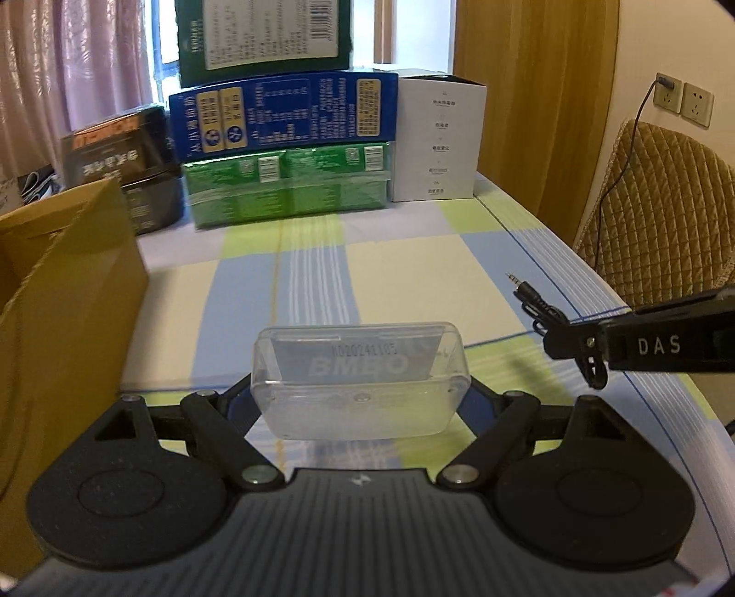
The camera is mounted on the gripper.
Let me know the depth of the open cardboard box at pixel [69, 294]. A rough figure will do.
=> about 17 centimetres
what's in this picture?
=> a black gripper holds a clear plastic container over a table with a checked cloth, with boxes around the table and a quilted chair to the right.
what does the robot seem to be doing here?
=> it seems to be picking up or moving a clear plastic container.
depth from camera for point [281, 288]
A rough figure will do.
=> about 33 centimetres
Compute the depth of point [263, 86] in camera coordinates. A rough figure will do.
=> about 33 centimetres
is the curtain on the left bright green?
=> no, it's a pinkish purple.
